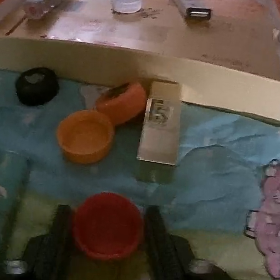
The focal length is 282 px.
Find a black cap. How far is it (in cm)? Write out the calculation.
Location: (37, 86)
Edges: (15, 91), (58, 82)
Apparent size = √((58 − 15)² + (91 − 82)²) = 44 px
Real size ≈ 3.0 cm
Depth = focal length × real size ÷ apparent size = 282 × 3.0 ÷ 44 = 19.2 cm
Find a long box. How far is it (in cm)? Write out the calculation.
Location: (161, 125)
Edges: (143, 119), (180, 125)
Apparent size = √((180 − 143)² + (125 − 119)²) = 37 px
Real size ≈ 1.9 cm
Depth = focal length × real size ÷ apparent size = 282 × 1.9 ÷ 37 = 14.5 cm
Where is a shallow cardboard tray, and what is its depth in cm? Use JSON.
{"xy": [116, 61], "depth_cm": 17.1}
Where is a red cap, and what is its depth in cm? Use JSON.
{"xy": [108, 232], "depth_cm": 11.2}
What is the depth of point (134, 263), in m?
0.114
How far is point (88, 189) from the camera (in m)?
0.140
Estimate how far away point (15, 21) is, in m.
0.265
